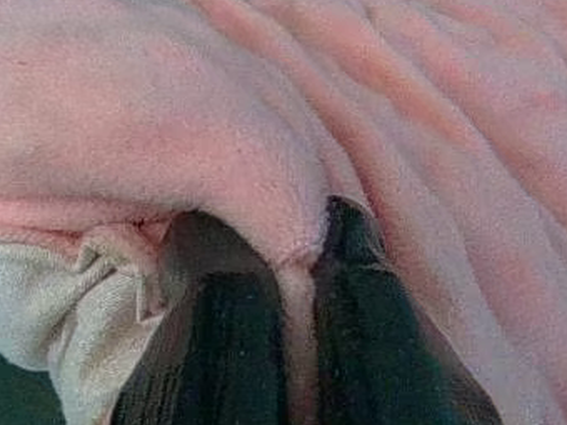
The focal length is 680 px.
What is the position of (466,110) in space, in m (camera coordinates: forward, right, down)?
(0.153, 0.040, -0.023)

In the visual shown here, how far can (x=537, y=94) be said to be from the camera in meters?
0.16

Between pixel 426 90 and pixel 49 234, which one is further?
pixel 426 90

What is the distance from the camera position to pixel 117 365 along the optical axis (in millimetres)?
105

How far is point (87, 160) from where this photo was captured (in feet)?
0.33

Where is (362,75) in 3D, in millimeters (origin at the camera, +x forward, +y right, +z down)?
(152, 17, -30)

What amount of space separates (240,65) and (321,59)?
0.04 m

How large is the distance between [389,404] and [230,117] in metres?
0.05

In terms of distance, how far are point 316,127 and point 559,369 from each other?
0.196 feet

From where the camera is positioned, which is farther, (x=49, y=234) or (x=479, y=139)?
(x=479, y=139)

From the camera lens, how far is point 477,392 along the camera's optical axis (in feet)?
0.24

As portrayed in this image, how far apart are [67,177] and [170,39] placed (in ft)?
0.09

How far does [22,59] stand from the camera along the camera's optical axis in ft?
0.35

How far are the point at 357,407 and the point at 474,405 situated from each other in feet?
0.04

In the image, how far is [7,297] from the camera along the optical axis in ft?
0.38

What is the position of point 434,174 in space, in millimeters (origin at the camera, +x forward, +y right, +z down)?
(135, 29, -8)

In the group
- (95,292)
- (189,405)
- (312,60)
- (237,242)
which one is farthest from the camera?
(312,60)

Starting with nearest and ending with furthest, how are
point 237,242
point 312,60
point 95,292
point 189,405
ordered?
point 189,405, point 237,242, point 95,292, point 312,60

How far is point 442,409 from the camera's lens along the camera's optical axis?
64 millimetres

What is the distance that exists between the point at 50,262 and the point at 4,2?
48 mm

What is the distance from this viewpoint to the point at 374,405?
0.207ft

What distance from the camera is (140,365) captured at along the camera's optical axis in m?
0.07

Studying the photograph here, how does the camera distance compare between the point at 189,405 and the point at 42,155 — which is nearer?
the point at 189,405
